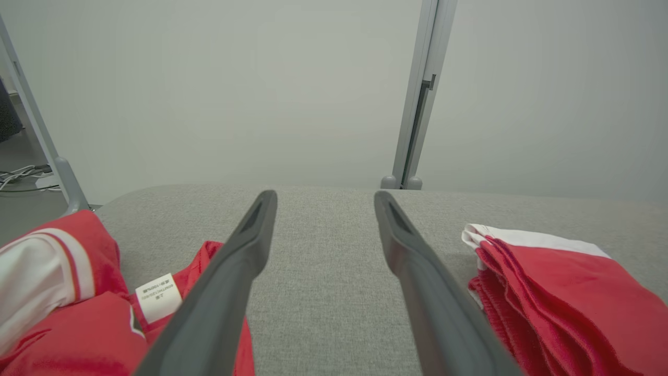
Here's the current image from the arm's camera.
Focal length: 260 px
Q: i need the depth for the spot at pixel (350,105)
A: Looks like 0.605m.
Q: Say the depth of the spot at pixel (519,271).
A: I'd estimate 0.171m.
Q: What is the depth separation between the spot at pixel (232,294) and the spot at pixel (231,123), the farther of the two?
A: About 0.571m.
